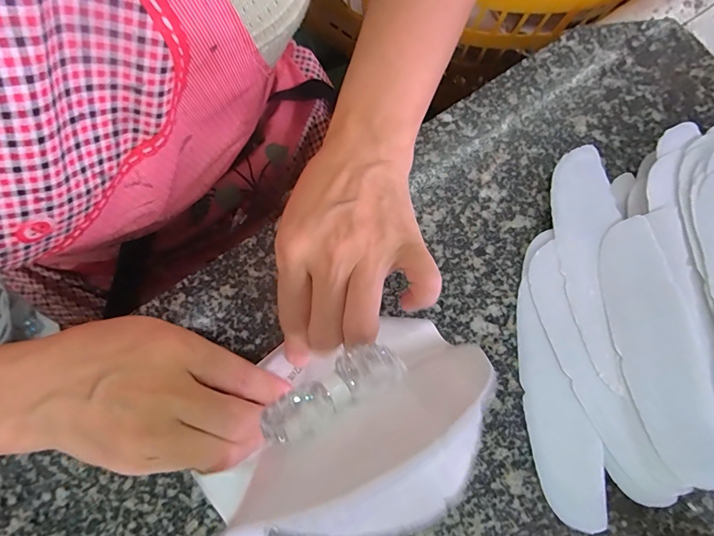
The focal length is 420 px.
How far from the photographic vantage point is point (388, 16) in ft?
0.698

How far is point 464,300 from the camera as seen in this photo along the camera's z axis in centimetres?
26.0

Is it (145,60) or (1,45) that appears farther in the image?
(145,60)

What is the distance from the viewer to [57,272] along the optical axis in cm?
34.7

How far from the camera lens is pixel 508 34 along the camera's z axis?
413 mm

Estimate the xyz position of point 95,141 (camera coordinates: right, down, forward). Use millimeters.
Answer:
(-120, -58, 188)

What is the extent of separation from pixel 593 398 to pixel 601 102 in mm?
196

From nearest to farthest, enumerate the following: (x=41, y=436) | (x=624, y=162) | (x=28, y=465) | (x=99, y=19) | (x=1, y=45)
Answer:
(x=1, y=45) < (x=99, y=19) < (x=41, y=436) < (x=28, y=465) < (x=624, y=162)

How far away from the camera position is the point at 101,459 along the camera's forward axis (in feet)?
0.604

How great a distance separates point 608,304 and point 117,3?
0.281 m

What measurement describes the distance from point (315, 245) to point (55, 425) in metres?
0.140

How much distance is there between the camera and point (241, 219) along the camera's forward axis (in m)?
0.348

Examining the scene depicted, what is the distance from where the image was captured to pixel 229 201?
0.334 meters

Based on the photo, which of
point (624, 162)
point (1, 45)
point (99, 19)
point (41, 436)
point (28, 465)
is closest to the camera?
point (1, 45)

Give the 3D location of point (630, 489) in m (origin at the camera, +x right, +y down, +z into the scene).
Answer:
(0.150, 0.121, 0.236)

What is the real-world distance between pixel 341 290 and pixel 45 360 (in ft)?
0.456

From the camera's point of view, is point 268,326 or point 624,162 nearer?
point 268,326

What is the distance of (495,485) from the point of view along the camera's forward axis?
0.781ft

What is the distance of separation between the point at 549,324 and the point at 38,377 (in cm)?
26.8

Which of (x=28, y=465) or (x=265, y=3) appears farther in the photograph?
(x=28, y=465)

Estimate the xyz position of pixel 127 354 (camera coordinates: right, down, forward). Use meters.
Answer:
(-0.104, 0.039, 0.187)

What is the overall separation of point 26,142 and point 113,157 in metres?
0.046

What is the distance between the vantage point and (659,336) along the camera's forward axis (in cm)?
24.2
